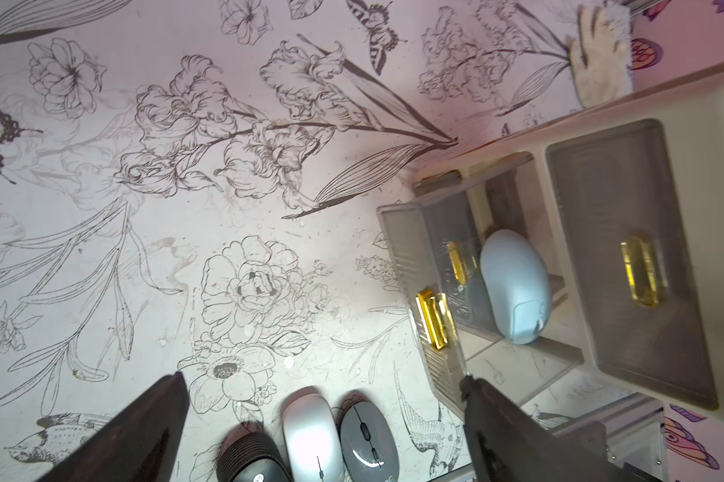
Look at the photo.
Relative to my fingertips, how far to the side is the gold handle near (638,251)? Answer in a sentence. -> The TCP must translate sideways to align with the gold handle near (638,251), by 8.6 inches to the right.
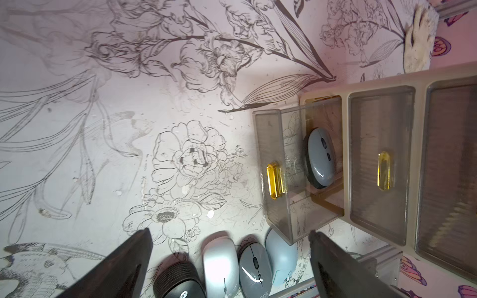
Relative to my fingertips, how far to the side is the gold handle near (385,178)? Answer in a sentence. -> The TCP must translate sideways to align with the gold handle near (385,178), by 7.9 inches to the right.
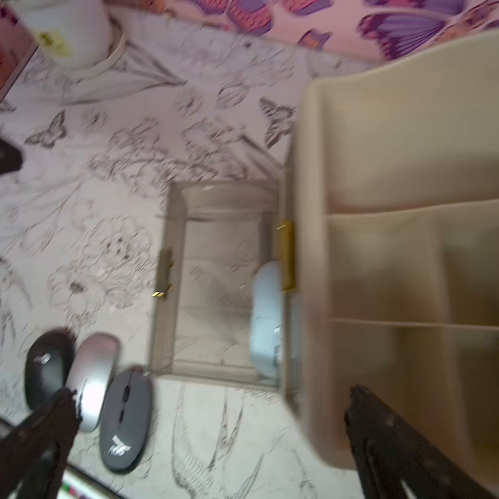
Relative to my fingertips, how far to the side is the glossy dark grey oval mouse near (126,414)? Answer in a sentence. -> The TCP must translate sideways to align with the glossy dark grey oval mouse near (126,414), by 4.1 inches to the left.
